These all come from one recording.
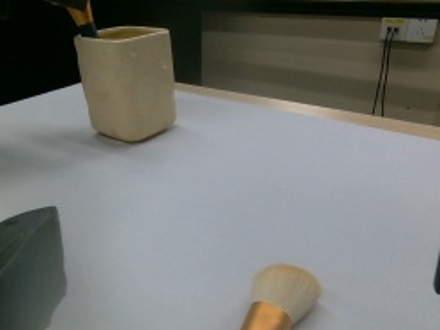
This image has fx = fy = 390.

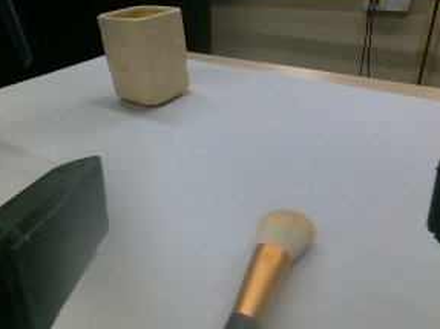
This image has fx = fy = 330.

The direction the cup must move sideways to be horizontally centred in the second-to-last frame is right.
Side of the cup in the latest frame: left.
